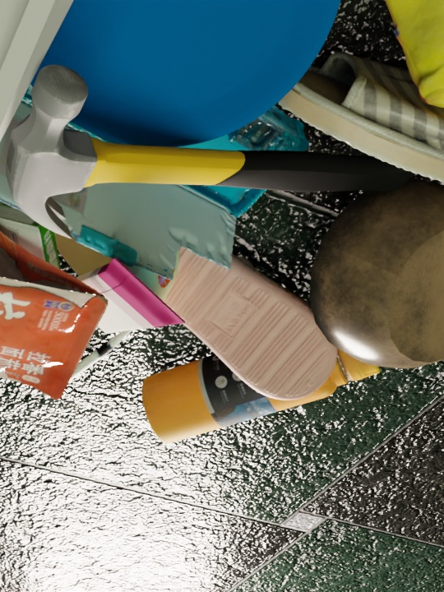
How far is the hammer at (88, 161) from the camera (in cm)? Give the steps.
Edges: (35, 77), (402, 185)
Physical span across the view ≈ 26.2 cm
Span in the image = √((402 - 35)² + (185 - 77)²) = 383 px
Focal length ≈ 750 px
Distance = focal length × physical span / span in the image = 750 × 26.2 / 383 = 51.3 cm
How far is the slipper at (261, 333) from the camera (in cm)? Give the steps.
Edges: (179, 252), (320, 386)
Physical span across the view ≈ 18.1 cm
Span in the image = √((320 - 179)² + (386 - 252)²) = 195 px
Distance = focal length × physical span / span in the image = 750 × 18.1 / 195 = 69.6 cm
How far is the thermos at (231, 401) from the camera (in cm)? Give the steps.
Edges: (153, 431), (379, 367)
Physical span across the view ≈ 24.3 cm
Span in the image = √((379 - 153)² + (431 - 367)²) = 235 px
Distance = focal length × physical span / span in the image = 750 × 24.3 / 235 = 77.6 cm
